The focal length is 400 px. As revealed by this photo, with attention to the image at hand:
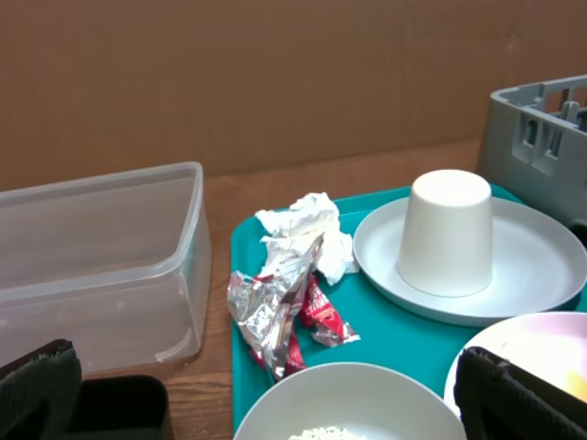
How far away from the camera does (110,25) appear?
0.518 meters

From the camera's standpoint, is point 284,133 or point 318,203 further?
point 284,133

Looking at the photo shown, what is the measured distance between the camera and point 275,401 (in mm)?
217

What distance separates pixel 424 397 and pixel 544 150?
0.975ft

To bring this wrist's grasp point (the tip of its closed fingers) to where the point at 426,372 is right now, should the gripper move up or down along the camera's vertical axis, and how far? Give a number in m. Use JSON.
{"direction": "down", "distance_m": 0.070}

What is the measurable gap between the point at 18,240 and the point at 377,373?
1.299 feet

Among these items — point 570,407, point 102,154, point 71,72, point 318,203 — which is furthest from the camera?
point 102,154

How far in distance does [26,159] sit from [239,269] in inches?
18.15

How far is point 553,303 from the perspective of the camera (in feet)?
1.016

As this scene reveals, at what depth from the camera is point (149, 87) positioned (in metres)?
0.559

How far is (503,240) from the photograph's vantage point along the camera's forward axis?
387mm

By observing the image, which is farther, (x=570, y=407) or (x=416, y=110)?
(x=416, y=110)

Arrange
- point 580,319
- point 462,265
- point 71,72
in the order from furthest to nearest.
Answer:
point 71,72, point 462,265, point 580,319

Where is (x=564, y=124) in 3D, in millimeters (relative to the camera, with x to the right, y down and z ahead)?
(239, -85, 364)

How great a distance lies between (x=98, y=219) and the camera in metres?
0.407

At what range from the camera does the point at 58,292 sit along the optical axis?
0.801ft

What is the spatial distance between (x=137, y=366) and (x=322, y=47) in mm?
455

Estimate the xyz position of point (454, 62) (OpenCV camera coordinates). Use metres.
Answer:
(0.224, -0.219, 0.567)

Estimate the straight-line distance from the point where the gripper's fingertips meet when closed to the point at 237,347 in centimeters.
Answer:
20.7

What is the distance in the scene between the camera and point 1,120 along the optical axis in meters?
0.574

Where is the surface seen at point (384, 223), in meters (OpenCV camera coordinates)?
(0.093, 0.003, 0.417)

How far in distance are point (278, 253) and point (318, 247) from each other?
35mm

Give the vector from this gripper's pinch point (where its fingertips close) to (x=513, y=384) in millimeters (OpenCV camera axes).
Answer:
(49, -3, -17)

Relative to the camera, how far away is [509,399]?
0.078m

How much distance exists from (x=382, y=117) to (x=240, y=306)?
40.4 centimetres

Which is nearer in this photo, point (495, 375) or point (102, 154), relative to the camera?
point (495, 375)

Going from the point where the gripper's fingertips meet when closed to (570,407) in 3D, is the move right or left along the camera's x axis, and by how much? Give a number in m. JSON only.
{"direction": "right", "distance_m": 0.052}
